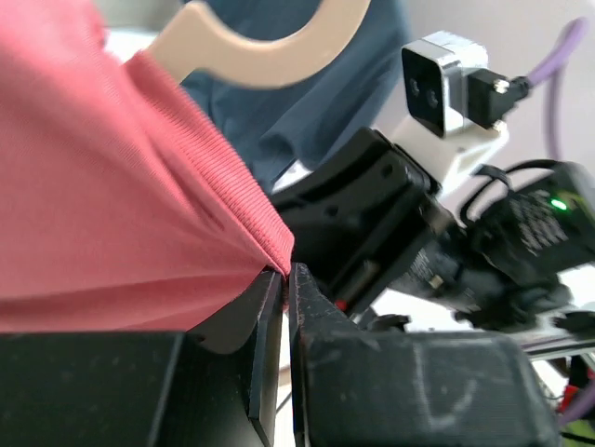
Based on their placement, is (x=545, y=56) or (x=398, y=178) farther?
(x=545, y=56)

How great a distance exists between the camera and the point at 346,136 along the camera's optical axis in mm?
581

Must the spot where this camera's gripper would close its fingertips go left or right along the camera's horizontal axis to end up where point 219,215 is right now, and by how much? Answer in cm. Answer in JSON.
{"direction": "left", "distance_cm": 2.3}

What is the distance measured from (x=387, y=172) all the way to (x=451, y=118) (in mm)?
42

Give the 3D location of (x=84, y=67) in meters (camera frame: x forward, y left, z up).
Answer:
(0.112, 0.067, 0.050)

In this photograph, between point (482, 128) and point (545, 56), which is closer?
point (482, 128)

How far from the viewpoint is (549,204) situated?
0.190 metres

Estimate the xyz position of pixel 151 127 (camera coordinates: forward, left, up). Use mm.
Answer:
(121, 50, 34)

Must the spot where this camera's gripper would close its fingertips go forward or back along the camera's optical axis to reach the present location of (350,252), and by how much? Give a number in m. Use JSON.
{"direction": "forward", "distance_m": 0.046}

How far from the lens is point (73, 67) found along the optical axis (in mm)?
110

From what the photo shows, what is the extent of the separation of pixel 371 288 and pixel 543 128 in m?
0.581

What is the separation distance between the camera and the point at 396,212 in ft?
0.592

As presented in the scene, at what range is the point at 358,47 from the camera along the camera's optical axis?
52.4 cm

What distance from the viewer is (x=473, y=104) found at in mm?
175

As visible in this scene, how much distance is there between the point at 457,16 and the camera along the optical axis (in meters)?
0.606

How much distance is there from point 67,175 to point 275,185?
1.988ft

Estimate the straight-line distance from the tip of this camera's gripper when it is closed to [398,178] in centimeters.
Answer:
7.1

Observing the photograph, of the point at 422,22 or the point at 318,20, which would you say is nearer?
the point at 318,20

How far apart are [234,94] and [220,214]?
2.087 ft

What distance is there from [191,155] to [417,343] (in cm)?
11.0

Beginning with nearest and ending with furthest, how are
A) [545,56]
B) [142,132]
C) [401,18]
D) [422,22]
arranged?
[142,132] < [401,18] < [545,56] < [422,22]

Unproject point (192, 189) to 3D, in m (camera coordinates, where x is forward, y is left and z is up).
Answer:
(0.126, 0.037, 0.014)

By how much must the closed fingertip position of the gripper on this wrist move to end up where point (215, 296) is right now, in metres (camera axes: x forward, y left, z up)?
(0.003, 0.030, -0.012)

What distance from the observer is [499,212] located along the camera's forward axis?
0.209 m

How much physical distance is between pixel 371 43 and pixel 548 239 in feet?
1.366

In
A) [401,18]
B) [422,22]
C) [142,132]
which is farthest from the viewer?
[422,22]

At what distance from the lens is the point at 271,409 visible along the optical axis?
0.316 ft
